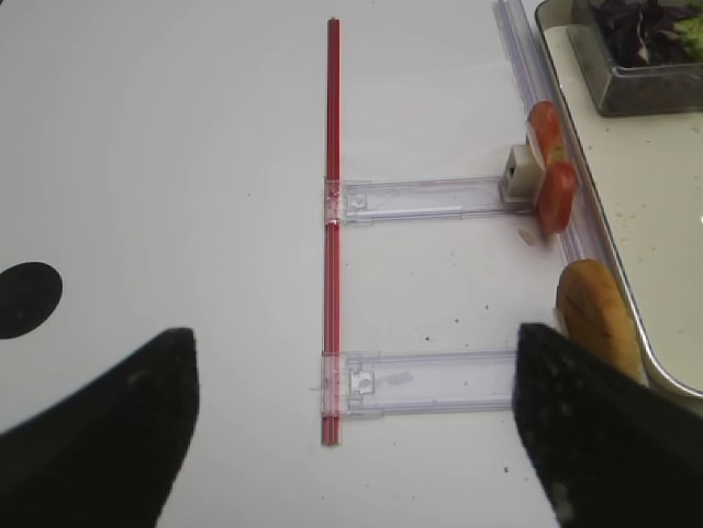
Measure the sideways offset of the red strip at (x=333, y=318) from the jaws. Left 0.5 inches.
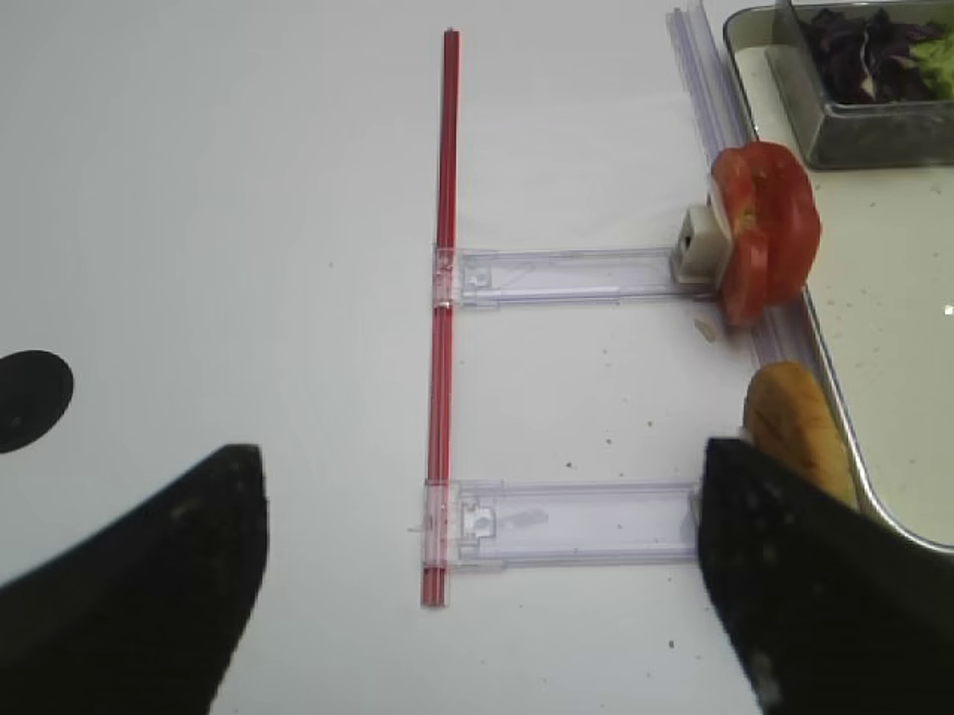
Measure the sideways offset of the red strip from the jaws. Left 0.7 inches.
